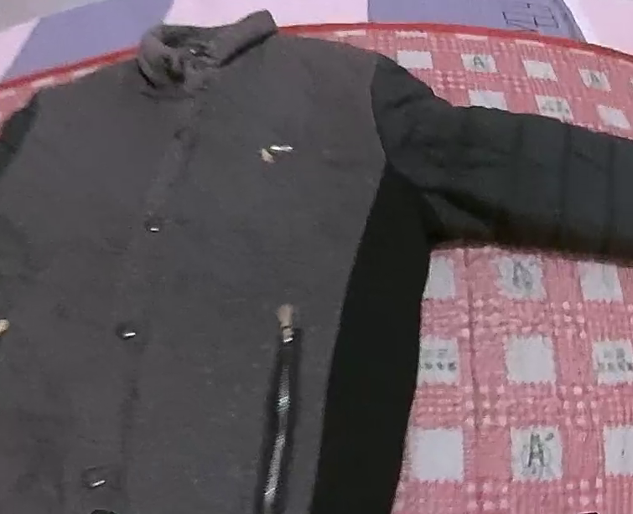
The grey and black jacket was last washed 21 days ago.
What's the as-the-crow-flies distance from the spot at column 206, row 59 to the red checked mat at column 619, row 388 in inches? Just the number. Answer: 23.2
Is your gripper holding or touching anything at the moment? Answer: No, your gripper doesn't appear to be holding or touching anything.
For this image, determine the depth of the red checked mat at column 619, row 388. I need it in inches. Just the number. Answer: 15.4
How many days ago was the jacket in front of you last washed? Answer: It was last washed 21 days ago.
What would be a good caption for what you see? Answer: A garment with buttons and a zipped pocket is spread out on patterned fabric.
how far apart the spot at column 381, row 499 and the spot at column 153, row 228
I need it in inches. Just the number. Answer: 13.1
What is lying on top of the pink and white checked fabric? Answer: A dark grey and black jacket is lying on it.
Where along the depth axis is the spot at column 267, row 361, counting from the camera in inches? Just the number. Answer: 16.0
